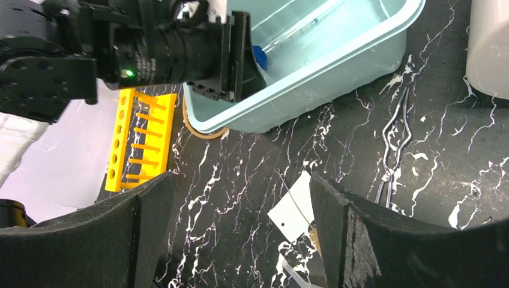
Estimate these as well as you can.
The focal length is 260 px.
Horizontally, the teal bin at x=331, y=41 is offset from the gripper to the right.
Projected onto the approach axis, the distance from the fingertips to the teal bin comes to 0.309 m.
